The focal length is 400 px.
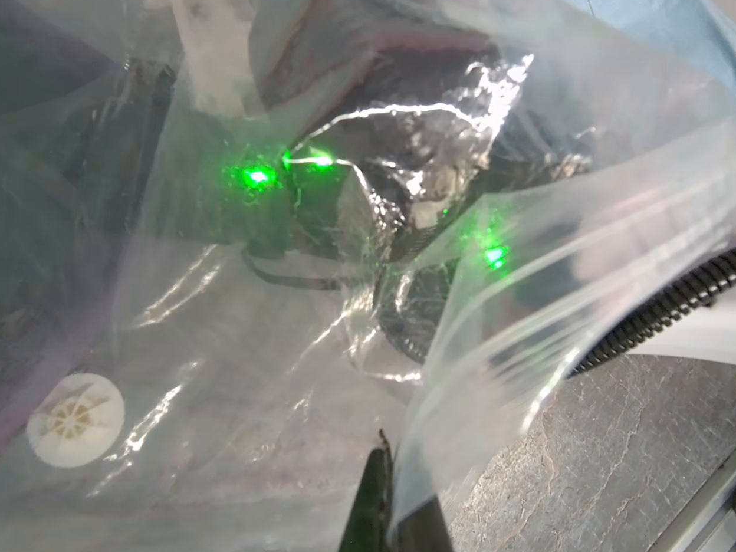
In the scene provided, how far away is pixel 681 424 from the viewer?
1.255 feet

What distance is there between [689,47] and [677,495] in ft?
1.26

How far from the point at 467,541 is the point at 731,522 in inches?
10.88

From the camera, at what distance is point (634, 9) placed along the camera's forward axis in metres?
0.32

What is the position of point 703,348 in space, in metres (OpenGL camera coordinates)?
(0.112, -0.022, -0.127)

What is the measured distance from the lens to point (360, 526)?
0.07 meters

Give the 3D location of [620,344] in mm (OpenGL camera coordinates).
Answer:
(85, -21, -130)

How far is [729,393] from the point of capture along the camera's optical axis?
15.82 inches

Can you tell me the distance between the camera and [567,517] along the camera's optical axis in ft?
1.12

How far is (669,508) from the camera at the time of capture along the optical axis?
1.192ft

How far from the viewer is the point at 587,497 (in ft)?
1.14

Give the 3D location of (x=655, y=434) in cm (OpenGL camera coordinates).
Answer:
(27.6, -14.2, -37.4)

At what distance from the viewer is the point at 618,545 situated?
0.35 meters

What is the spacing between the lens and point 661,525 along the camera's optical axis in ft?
1.18
